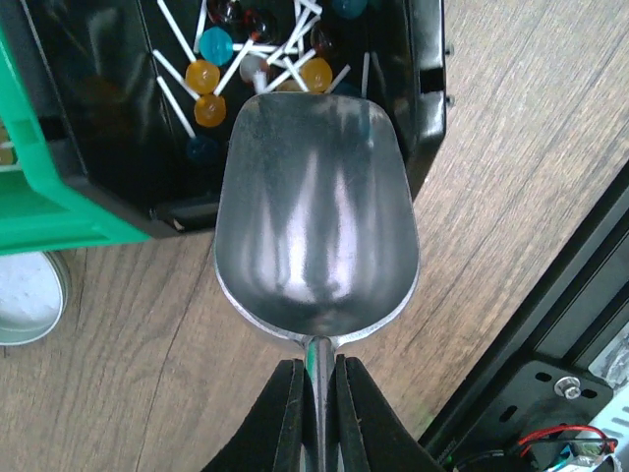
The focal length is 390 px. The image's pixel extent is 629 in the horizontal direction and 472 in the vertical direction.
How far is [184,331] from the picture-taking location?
0.239 m

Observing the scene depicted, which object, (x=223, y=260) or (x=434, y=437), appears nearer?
(x=223, y=260)

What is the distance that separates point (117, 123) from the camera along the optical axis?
0.141 meters

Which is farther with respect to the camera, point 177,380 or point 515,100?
point 177,380

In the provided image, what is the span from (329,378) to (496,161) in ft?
0.529

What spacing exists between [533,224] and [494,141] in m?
0.054

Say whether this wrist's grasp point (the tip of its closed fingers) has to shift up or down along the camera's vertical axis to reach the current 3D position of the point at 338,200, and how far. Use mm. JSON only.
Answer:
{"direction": "up", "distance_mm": 46}

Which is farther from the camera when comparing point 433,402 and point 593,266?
point 433,402

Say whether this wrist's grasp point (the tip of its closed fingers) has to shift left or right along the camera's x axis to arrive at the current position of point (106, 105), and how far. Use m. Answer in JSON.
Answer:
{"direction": "left", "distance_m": 0.075}

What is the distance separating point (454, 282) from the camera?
0.225m

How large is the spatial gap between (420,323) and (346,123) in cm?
15.7

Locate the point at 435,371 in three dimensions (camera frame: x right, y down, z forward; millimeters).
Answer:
(77, 86, 251)

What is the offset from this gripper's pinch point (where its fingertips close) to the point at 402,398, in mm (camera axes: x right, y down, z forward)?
(56, 73, 165)

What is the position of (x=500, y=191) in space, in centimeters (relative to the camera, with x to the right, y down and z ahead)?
(9.6, -2.5, 20.3)

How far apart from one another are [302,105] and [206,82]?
0.248ft

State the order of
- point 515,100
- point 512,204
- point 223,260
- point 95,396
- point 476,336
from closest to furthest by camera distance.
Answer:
point 223,260
point 515,100
point 512,204
point 476,336
point 95,396

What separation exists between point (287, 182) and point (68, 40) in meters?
0.082

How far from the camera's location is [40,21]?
0.107 metres

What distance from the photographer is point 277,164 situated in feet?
0.363

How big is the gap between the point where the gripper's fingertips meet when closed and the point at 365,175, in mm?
57

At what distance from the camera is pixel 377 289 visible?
102 mm

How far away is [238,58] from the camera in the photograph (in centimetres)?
16.7

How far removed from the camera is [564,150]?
194mm

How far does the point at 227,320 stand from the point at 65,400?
13.6cm

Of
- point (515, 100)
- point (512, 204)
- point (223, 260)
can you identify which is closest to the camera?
point (223, 260)

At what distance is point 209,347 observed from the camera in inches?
9.60

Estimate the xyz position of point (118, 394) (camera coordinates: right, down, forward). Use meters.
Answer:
(-0.136, 0.106, 0.260)
